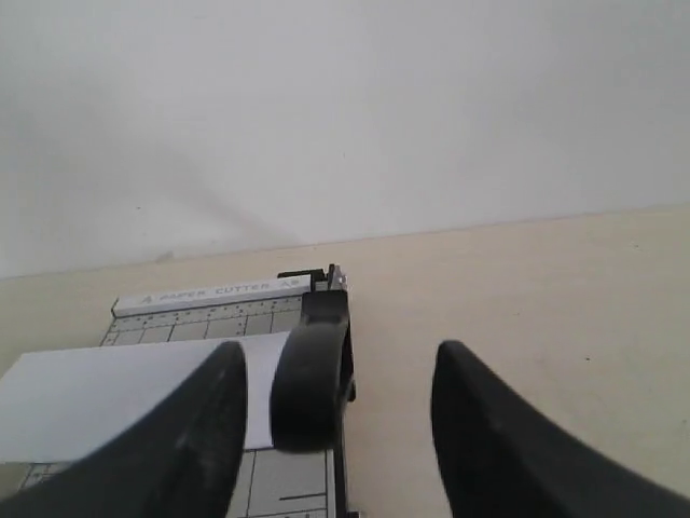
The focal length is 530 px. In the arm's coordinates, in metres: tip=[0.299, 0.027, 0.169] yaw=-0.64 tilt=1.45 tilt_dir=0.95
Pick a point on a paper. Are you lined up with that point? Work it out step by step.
Paper: at (70, 399)
Going straight down, the gripper lands at: (347, 413)
Gap right in the image ≈ -0.198 m
Gap up in the image ≈ 0.173 m
Image right, in the arm's axes = (cos(yaw), sin(yaw)) = (cos(-0.64), sin(-0.64)) = (0.802, -0.597)
Image up, in the arm's axes = (-sin(yaw), cos(yaw)) = (0.597, 0.802)
Move = gap right × image right + gap up × image up = -0.198 × (0.802, -0.597) + 0.173 × (0.597, 0.802) = (-0.056, 0.257) m
Goal = tip + move = (0.299, 0.027) + (-0.056, 0.257) = (0.243, 0.284) m
Length of the move = √((-0.056)² + 0.257²) = 0.263 m
Lined up (within 0.02 m)? 0.263 ≥ 0.02, so no
